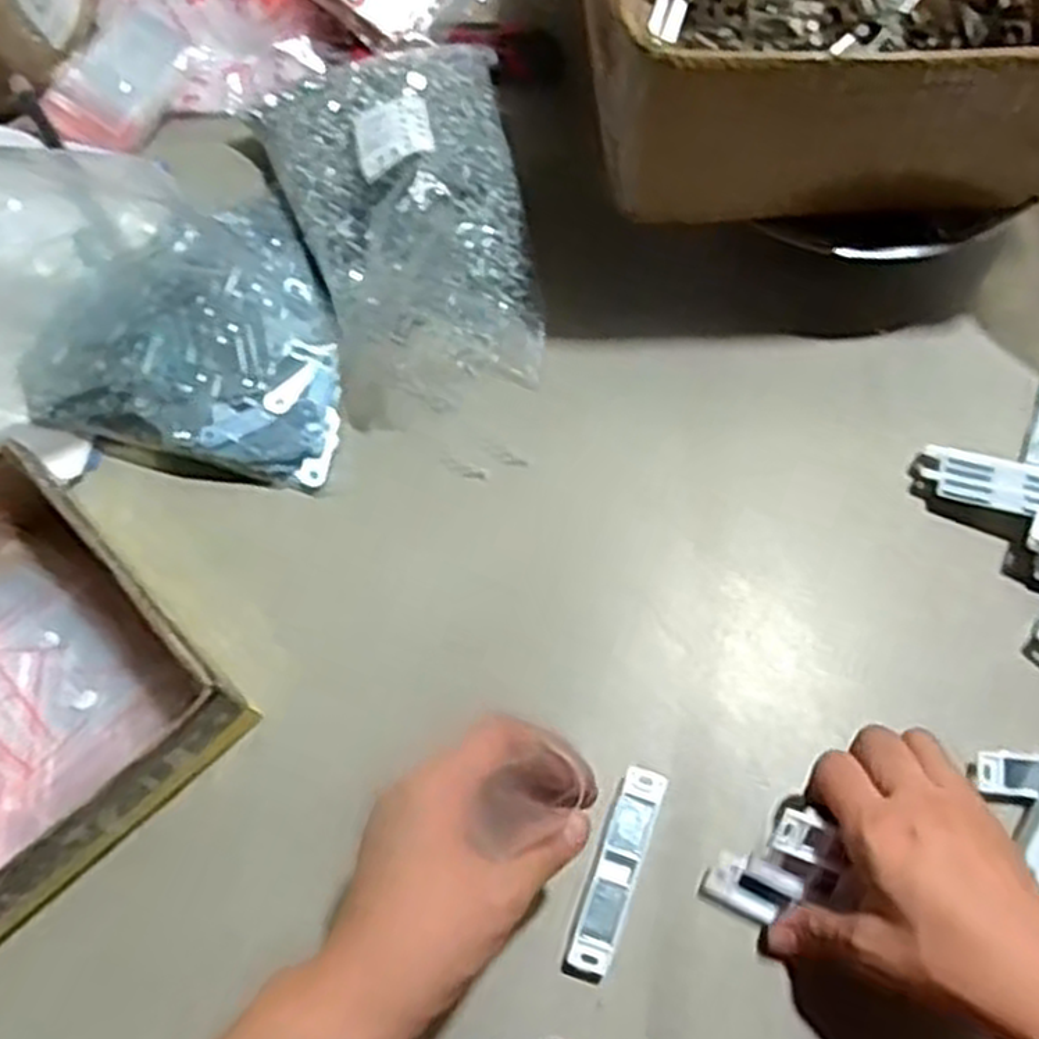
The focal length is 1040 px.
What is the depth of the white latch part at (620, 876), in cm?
51.1
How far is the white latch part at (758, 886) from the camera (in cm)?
50.3
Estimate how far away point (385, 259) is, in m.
0.565
